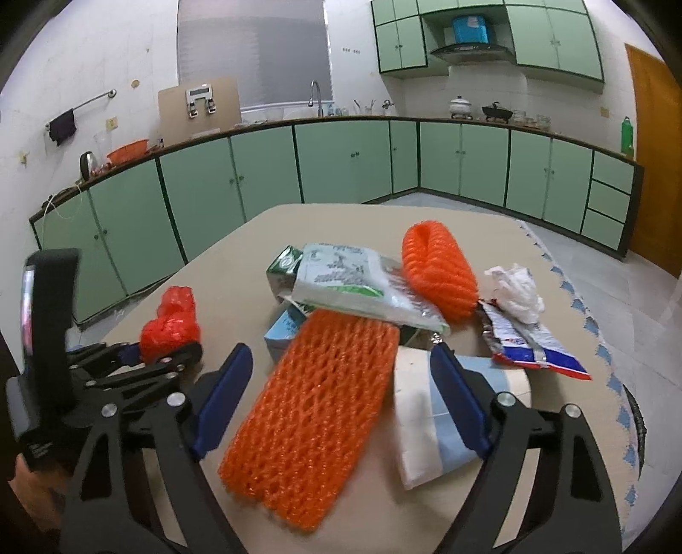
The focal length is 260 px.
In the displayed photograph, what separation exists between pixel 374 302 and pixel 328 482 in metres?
0.108

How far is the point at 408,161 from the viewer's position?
2.229 m

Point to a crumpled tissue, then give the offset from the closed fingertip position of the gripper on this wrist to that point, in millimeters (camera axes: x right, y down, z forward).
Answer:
[516,290], offset (139, -27, 48)

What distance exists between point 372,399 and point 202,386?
88mm

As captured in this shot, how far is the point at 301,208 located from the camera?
55.0 centimetres

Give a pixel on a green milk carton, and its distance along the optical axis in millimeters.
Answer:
(286, 266), 222 millimeters

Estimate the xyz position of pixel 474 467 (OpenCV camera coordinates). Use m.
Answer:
(0.080, 0.114, 0.112)

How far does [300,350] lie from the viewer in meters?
0.152

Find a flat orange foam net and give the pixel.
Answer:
(316,409)

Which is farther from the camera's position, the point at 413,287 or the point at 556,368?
the point at 413,287

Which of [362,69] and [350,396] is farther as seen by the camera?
[362,69]

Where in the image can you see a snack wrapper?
(533, 341)

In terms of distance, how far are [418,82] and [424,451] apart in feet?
10.744

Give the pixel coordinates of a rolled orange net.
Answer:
(439, 273)

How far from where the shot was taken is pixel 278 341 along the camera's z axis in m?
0.186

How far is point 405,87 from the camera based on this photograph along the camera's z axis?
7.905 ft

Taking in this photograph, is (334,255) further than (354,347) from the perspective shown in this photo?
Yes

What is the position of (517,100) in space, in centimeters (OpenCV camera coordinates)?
(162.7, -166.1, 157.9)

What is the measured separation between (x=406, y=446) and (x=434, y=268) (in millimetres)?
140

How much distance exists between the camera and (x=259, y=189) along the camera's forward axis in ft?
4.849

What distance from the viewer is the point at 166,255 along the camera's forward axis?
48.49 inches

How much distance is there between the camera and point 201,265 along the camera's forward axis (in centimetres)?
36.9
